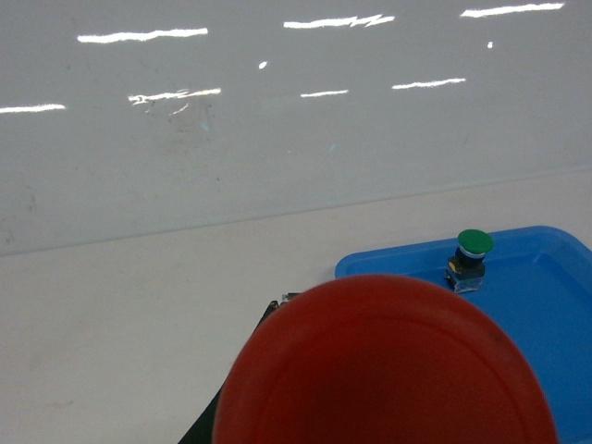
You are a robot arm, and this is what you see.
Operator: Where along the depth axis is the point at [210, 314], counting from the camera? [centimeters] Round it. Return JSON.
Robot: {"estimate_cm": 45}
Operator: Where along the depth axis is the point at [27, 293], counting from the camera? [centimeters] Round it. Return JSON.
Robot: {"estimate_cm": 48}
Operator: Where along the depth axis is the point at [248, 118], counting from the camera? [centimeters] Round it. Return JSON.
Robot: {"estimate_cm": 54}
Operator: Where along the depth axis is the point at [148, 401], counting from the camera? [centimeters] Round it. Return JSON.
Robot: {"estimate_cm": 37}
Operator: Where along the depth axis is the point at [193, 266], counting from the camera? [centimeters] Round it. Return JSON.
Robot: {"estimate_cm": 51}
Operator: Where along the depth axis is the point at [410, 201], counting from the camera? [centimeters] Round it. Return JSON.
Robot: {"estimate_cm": 62}
